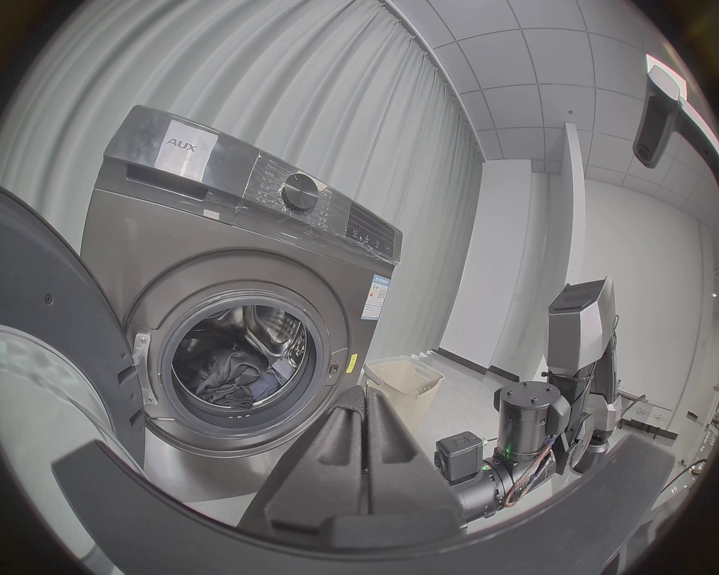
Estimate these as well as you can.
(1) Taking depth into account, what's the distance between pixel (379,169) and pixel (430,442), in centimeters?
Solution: 156.4
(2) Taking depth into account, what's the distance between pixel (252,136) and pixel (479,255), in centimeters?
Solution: 258.6
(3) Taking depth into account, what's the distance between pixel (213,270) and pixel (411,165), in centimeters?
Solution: 144.3
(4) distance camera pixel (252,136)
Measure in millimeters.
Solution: 609
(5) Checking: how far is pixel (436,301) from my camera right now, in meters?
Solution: 1.998
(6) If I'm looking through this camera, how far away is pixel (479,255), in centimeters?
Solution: 225.4
